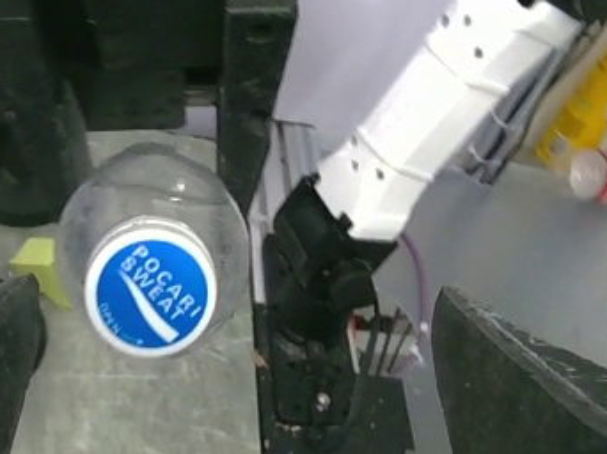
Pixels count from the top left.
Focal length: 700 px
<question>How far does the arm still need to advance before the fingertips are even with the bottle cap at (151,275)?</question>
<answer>0.005 meters.</answer>
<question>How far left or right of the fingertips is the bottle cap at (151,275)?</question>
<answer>0.018 meters left.</answer>
